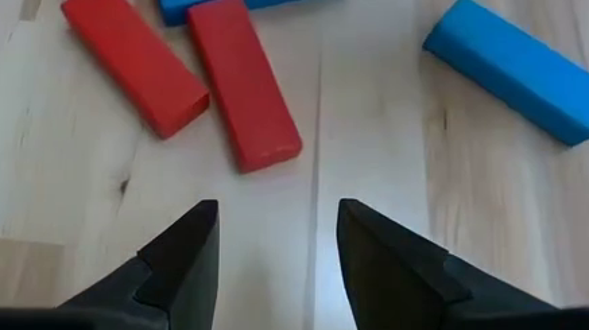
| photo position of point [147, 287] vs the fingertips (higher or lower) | lower |
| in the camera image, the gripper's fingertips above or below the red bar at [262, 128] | below |
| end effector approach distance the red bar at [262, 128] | 0.065 m |
